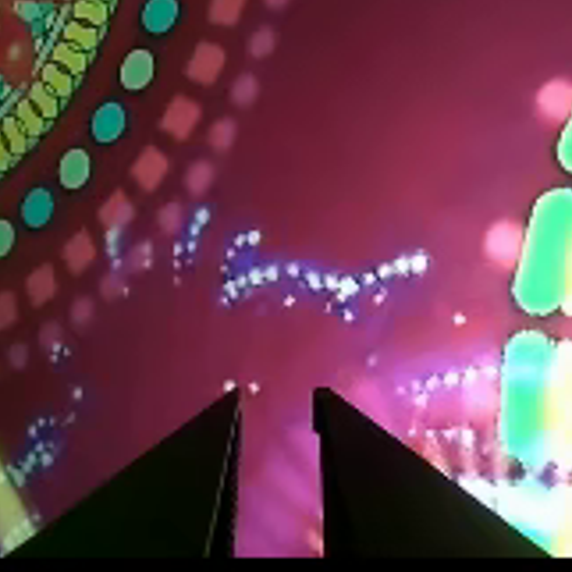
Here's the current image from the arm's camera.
[request] Is the gap between the camera and the spot at (346, 282) smaller than 20 centimeters? Return a boolean.
[reply] false
[request] Check whether the distance from the camera to the spot at (438, 332) is below 60 centimeters. Return a boolean.
[reply] true
[request] Depth check: is the spot at (1, 435) in front of the spot at (364, 364) from the camera's point of view? Return a boolean.
[reply] false
[request] Taking 72 centimeters as the threshold, is the spot at (172, 172) beyond it from the camera? Return a boolean.
[reply] false
[request] So how far is the spot at (438, 332) from the spot at (353, 353), in centimetres? Number only.
[reply] 3.9
[request] How long would a straight line from the spot at (346, 282) to the spot at (364, 364) be, in centimetres? Number only.
[reply] 3.6
[request] Does the spot at (268, 161) fall at a range of less than 80 centimeters from the camera? Return a boolean.
[reply] true
